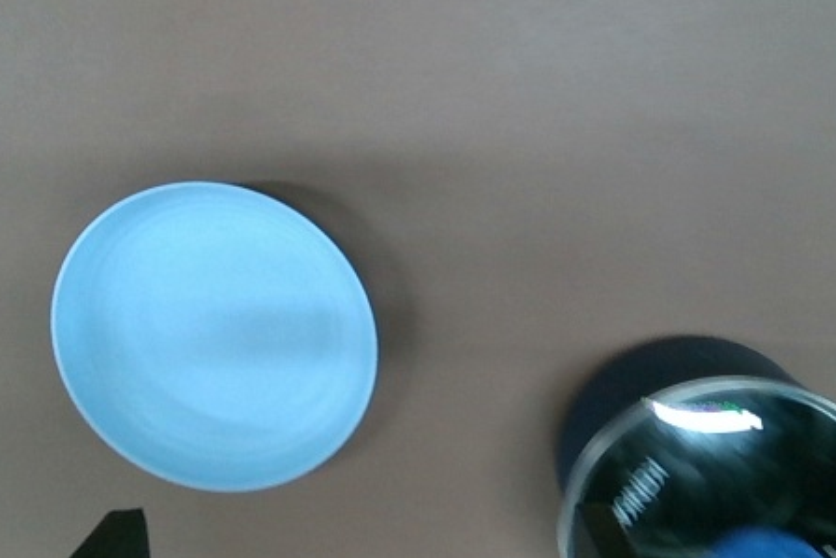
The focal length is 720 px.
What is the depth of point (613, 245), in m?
0.41
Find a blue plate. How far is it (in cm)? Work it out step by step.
Position in the image: (215, 327)
Edges: (53, 336), (376, 336)
Apparent span = 376 - 53 = 323 px
Physical span ≈ 19.4 cm
Distance = focal length * physical span / apparent span = 720 * 19.4 / 323 = 43.2 cm
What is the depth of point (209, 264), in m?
0.44
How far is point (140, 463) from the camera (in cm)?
44.9
